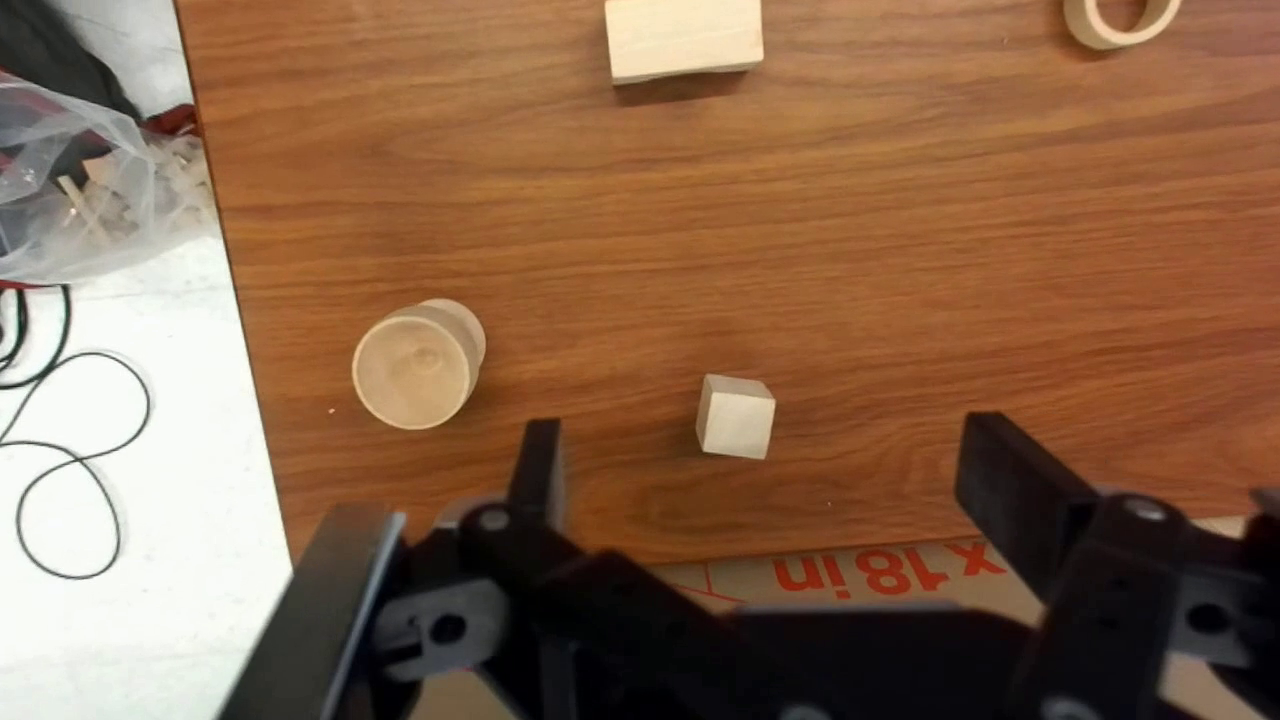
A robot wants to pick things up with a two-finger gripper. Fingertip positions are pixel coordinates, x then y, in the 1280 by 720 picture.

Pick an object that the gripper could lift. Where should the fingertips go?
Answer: [[375, 297], [486, 412]]

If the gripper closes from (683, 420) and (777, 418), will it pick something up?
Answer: Yes

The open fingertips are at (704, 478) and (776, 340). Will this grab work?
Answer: Yes

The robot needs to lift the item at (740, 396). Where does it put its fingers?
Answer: [[677, 403], [783, 412]]

